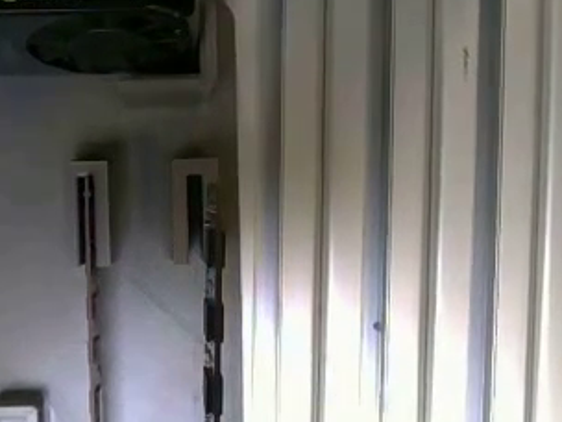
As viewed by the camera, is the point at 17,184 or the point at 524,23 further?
the point at 524,23

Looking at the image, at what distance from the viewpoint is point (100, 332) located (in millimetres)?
255

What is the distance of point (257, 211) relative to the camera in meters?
0.268

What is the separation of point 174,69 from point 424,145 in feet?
0.314

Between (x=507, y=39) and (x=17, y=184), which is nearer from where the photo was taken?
(x=17, y=184)

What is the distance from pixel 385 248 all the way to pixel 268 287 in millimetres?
45

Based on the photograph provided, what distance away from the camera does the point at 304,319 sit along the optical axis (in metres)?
0.272

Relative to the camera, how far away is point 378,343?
0.277m

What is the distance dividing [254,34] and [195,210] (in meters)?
0.067

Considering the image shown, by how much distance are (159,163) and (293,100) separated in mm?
53

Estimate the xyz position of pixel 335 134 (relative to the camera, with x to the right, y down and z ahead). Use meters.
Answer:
(0.019, -0.027, 0.272)

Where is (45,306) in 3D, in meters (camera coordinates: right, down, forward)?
(-0.084, 0.034, 0.251)

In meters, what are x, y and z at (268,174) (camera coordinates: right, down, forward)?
(-0.005, -0.013, 0.268)

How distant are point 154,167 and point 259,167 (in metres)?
0.038

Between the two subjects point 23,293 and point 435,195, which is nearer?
point 23,293

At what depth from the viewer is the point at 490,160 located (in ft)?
0.926

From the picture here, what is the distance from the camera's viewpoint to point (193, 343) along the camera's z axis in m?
0.260

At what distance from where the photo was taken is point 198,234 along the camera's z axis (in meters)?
0.255

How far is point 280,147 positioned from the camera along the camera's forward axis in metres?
0.269

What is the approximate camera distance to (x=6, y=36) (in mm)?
195

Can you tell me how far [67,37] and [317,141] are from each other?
10.3cm
